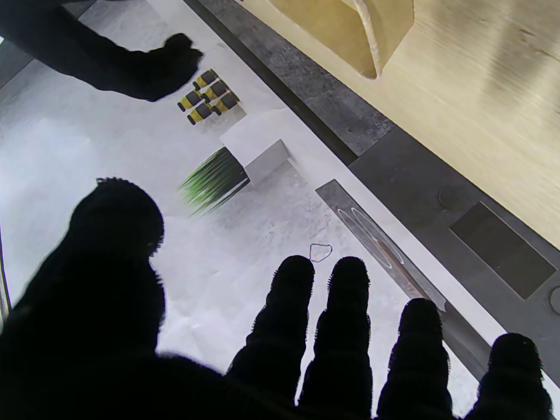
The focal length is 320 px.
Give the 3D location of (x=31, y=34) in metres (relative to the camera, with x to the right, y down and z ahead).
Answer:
(-0.183, -0.130, 0.250)

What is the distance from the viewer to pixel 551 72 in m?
0.162

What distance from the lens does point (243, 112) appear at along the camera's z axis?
57.1cm

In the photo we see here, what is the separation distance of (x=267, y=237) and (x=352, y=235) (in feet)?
0.428

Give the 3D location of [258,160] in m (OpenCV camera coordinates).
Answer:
(-0.034, -0.081, 0.532)

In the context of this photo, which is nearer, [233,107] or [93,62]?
[93,62]

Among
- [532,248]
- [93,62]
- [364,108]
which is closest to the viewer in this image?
[93,62]

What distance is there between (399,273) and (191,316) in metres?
0.320

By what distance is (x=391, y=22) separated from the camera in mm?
196

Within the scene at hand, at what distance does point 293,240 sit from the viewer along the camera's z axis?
474mm

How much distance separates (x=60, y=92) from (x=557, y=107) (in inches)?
37.40

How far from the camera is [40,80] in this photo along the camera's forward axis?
2.761 ft

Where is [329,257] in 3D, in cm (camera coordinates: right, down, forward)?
(7.2, 6.7, 44.6)

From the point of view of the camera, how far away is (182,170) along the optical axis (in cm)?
59.4

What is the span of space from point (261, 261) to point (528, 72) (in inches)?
15.33

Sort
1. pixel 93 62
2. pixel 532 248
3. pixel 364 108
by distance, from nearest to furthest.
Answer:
pixel 93 62 < pixel 532 248 < pixel 364 108

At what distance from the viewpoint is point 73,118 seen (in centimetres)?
75.5

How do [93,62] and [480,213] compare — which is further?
[480,213]

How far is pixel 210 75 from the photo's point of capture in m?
0.616

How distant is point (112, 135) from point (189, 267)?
0.356 m

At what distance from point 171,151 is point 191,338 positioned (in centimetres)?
33.6

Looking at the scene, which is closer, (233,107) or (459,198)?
(459,198)

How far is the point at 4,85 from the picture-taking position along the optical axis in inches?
35.47
